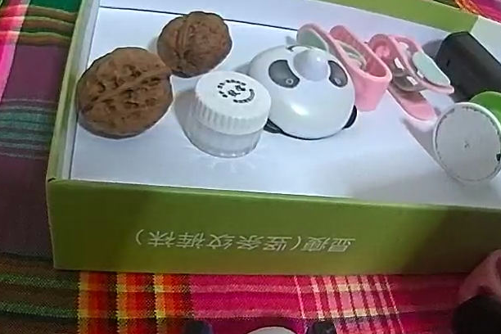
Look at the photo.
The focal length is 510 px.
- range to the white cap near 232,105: 162mm.
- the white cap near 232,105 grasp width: 25mm.
